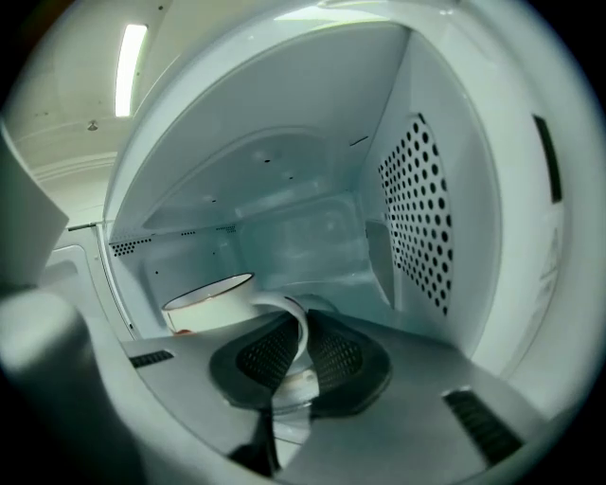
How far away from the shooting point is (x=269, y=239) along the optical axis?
0.312 meters

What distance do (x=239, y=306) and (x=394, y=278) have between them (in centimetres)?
11.7

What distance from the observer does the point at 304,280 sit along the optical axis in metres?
0.306

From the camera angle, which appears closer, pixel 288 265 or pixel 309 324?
pixel 309 324

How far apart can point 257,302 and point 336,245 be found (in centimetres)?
20.3

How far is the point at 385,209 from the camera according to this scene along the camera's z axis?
0.289 ft

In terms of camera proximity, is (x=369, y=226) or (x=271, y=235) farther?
(x=271, y=235)

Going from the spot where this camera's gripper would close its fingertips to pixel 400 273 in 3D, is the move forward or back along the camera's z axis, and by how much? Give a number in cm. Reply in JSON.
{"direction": "back", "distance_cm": 2.6}

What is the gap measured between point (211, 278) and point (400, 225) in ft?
1.032

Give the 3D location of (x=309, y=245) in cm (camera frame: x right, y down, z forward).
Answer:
(1.2, 1.1, 29.0)

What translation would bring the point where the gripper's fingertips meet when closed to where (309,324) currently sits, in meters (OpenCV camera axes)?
(0.011, 0.011, -0.007)

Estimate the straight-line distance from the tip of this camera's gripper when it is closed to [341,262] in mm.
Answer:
187

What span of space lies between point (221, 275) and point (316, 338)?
10.57 inches

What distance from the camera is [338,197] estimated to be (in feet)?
0.832

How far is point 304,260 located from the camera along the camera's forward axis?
29.9 cm

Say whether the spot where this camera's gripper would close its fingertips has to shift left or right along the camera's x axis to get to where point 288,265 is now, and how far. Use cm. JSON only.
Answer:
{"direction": "left", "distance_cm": 2.6}

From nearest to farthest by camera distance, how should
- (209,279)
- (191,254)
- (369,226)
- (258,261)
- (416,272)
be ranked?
(416,272) → (369,226) → (191,254) → (209,279) → (258,261)

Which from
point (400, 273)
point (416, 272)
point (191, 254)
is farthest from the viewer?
point (191, 254)

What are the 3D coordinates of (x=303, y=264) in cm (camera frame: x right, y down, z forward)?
(0.0, 5.2, 30.0)

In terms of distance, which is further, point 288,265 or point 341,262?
point 288,265

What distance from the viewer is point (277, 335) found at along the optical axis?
0.264 feet

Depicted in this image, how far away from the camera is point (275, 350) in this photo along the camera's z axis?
0.252 ft

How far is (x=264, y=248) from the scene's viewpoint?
31.9cm

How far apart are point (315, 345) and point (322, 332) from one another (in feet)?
0.062

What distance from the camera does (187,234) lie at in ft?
0.695

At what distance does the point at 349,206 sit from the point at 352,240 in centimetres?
6.3

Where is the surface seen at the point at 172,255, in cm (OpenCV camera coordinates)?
(-21.5, 2.5, 18.7)
